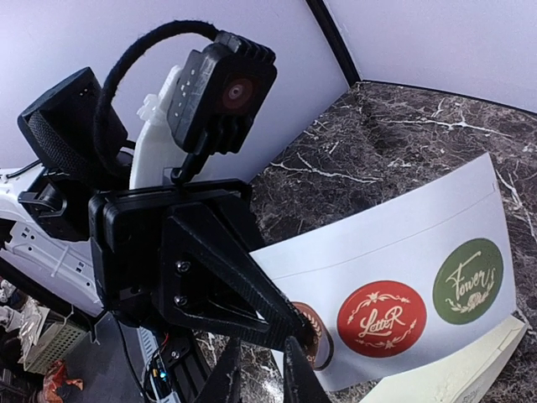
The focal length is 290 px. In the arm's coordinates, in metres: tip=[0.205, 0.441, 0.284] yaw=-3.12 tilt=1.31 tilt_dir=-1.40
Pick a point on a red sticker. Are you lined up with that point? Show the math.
Red sticker: at (383, 316)
Going straight down, the gripper lands at: (379, 400)
Gap right in the picture: about 0.043 m
Gap up in the picture: about 0.004 m
Picture right, in the arm's axes = (cos(yaw), sin(yaw)) = (cos(-3.12), sin(-3.12)) = (-1.000, -0.022)
Picture up, in the arm's axes = (-sin(yaw), cos(yaw)) = (0.022, -1.000)
Move = gap right * picture right + gap up * picture up = 0.043 * (-1.000, -0.022) + 0.004 * (0.022, -1.000) = (-0.043, -0.005) m
New position = tip + move = (0.205, 0.441) + (-0.043, -0.005) = (0.162, 0.436) m
Length of the move = sqrt((-0.043)^2 + (-0.005)^2) = 0.043 m
Lined up (within 0.02 m)? 0.043 >= 0.02, so no
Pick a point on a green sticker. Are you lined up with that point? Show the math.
Green sticker: at (471, 274)
Going straight down, the gripper lands at: (379, 400)
Gap right in the picture: about 0.076 m
Gap up in the picture: about 0.006 m
Picture right, in the arm's axes = (cos(yaw), sin(yaw)) = (cos(-3.12), sin(-3.12)) = (-1.000, -0.022)
Picture up, in the arm's axes = (-sin(yaw), cos(yaw)) = (0.022, -1.000)
Move = gap right * picture right + gap up * picture up = 0.076 * (-1.000, -0.022) + 0.006 * (0.022, -1.000) = (-0.076, -0.008) m
New position = tip + move = (0.205, 0.441) + (-0.076, -0.008) = (0.129, 0.433) m
Length of the move = sqrt((-0.076)^2 + (-0.008)^2) = 0.076 m
Lined up (within 0.02 m)? 0.076 >= 0.02, so no
